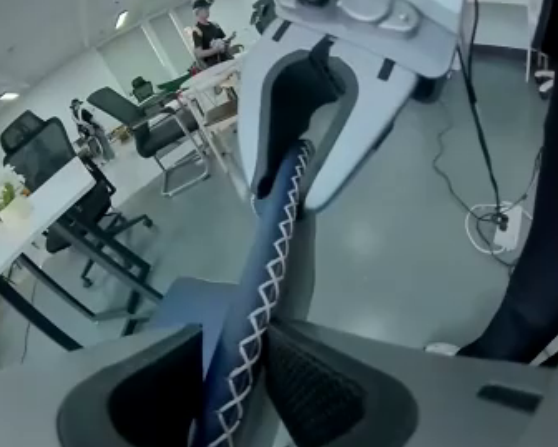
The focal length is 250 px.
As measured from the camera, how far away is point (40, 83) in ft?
10.859

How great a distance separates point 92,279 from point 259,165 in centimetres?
190.1

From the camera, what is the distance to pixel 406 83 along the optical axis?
0.369 ft

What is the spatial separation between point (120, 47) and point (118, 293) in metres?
5.617

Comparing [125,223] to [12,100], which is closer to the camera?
[125,223]

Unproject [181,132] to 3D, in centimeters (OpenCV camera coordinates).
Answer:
(-67.2, -64.7, 159.8)

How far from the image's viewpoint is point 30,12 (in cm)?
154.3

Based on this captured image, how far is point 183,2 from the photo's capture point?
4240mm

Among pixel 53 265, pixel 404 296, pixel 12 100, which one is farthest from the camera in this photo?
pixel 12 100

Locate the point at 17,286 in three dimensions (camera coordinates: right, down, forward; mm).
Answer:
(-2729, 753, 1777)

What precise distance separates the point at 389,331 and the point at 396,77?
892 millimetres

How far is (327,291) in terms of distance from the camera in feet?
3.271

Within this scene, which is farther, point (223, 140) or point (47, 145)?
point (223, 140)

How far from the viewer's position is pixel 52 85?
347.5cm

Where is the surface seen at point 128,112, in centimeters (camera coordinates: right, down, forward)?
(-107.3, -81.2, 150.2)

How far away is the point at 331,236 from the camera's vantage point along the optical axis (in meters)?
1.175

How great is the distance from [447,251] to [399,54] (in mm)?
1030

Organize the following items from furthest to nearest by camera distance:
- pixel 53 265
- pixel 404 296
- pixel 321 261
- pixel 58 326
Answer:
pixel 53 265 > pixel 58 326 > pixel 321 261 > pixel 404 296

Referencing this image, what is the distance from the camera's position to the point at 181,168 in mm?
2137

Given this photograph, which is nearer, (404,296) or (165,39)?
(404,296)

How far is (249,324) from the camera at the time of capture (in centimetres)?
9.8

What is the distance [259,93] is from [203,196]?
168.3cm

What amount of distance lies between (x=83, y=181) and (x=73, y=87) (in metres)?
5.677
